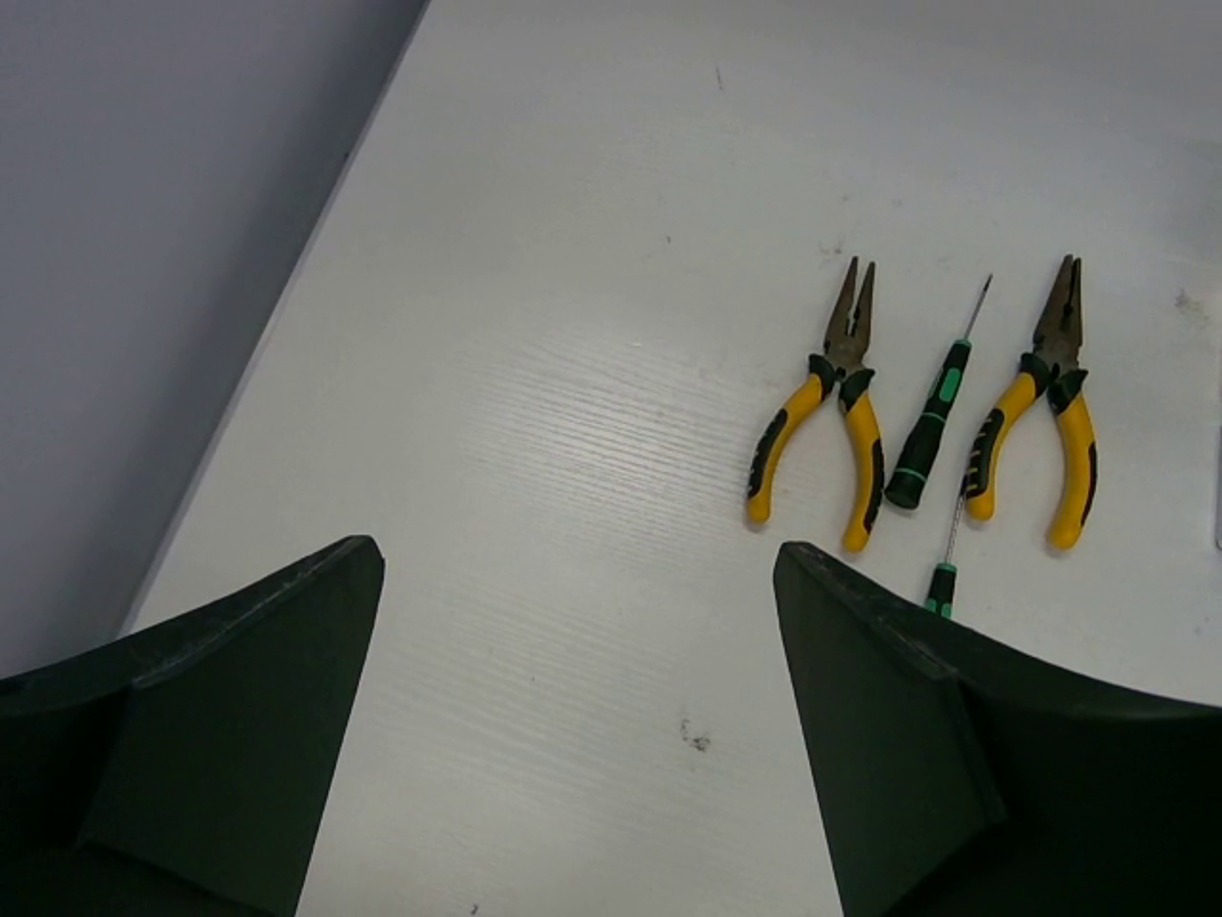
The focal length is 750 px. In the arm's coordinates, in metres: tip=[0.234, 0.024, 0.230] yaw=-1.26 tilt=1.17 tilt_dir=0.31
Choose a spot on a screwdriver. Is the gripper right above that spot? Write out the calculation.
Screwdriver: at (909, 476)
Going straight down, the gripper lands at: (598, 638)
Error right in the picture ≈ 0.154 m
Error up in the picture ≈ 0.077 m
Picture right, in the arm's axes = (cos(yaw), sin(yaw)) = (cos(-1.26), sin(-1.26)) = (0.306, -0.952)
Picture up, in the arm's axes = (-sin(yaw), cos(yaw)) = (0.952, 0.306)
Move = error right × picture right + error up × picture up = 0.154 × (0.306, -0.952) + 0.077 × (0.952, 0.306) = (0.120, -0.123) m
Goal = tip + move = (0.234, 0.024) + (0.120, -0.123) = (0.354, -0.099) m
Distance to move = √(0.120² + (-0.123)²) = 0.172 m
Lined up (within 0.02 m)? 0.172 ≥ 0.02, so no
